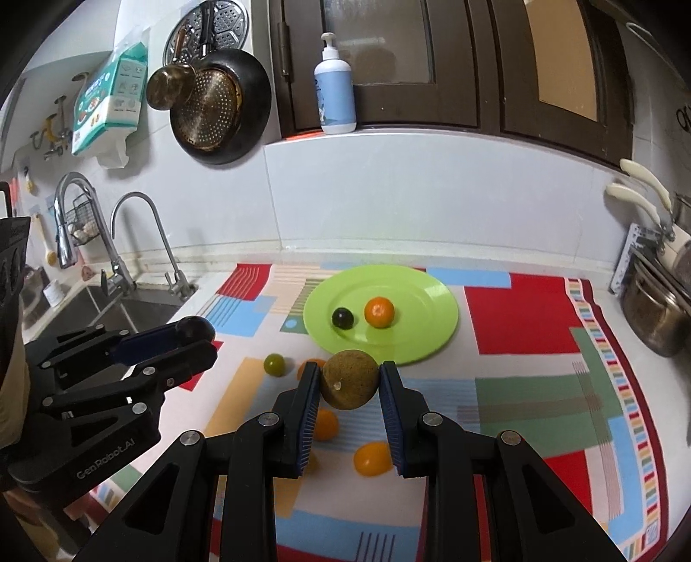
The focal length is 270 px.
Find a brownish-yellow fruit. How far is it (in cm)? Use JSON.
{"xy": [350, 379], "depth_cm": 10.4}
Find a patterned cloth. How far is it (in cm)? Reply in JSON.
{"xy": [518, 311], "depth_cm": 35.5}
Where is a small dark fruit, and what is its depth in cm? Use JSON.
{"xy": [343, 318], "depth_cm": 34.6}
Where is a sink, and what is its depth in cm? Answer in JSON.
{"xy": [130, 311], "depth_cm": 49.7}
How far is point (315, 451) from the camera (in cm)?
22.4
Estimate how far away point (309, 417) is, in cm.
8.6
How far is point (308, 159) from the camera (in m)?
0.39
